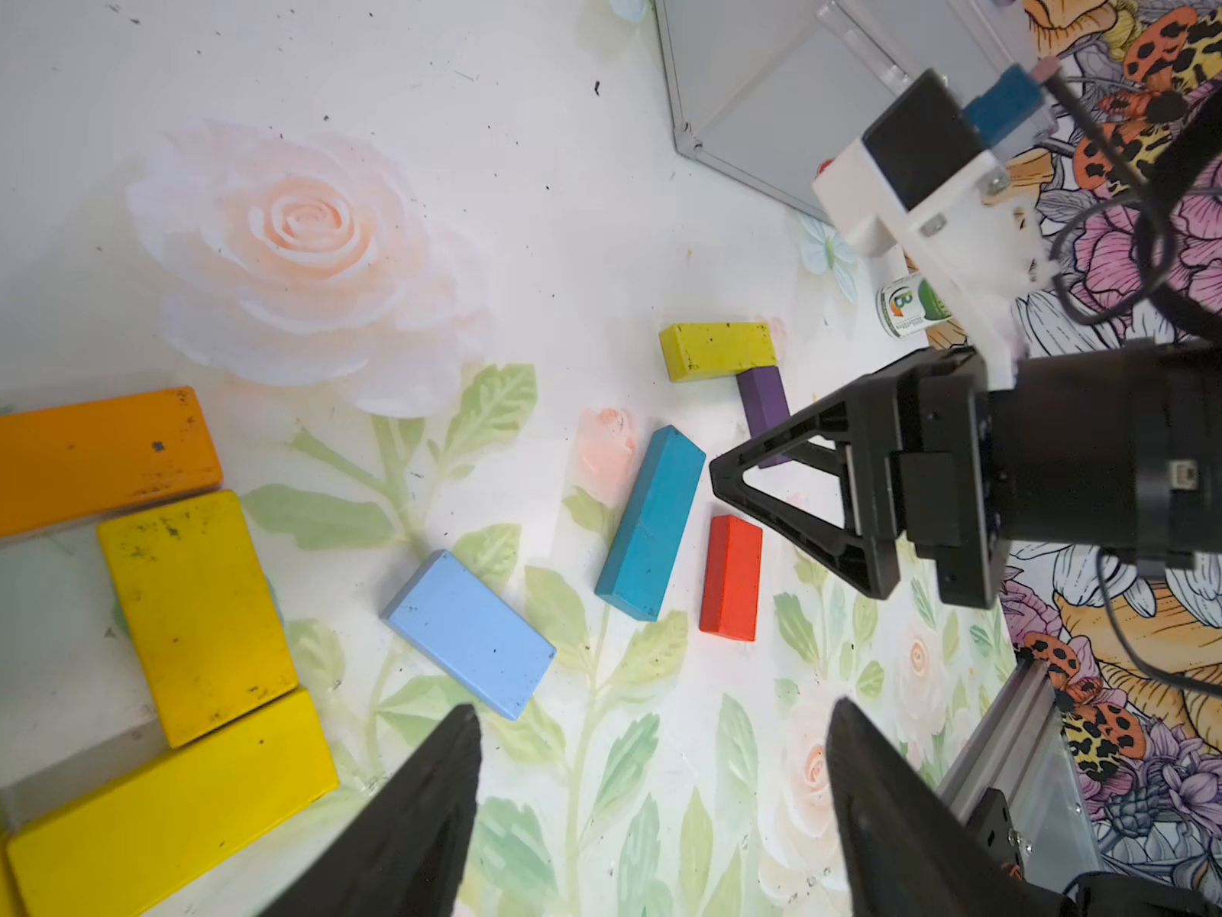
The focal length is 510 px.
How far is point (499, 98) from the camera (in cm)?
26.5
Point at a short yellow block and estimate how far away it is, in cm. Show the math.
Pixel: (197, 616)
Edges: (163, 507), (237, 717)
Size in pixels = √((237 − 163)² + (717 − 507)²) = 223 px
Actual size ≈ 5.9 cm
Depth = focal length × actual size / size in pixels = 510 × 5.9 / 223 = 13.5 cm
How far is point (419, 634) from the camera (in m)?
0.18
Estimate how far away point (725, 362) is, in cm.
30.9
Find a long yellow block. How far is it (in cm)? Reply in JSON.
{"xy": [173, 801], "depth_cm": 13.4}
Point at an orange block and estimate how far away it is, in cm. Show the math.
Pixel: (69, 464)
Edges: (57, 407), (83, 517)
Size in pixels = √((83 − 57)² + (517 − 407)²) = 113 px
Actual size ≈ 2.8 cm
Depth = focal length × actual size / size in pixels = 510 × 2.8 / 113 = 12.6 cm
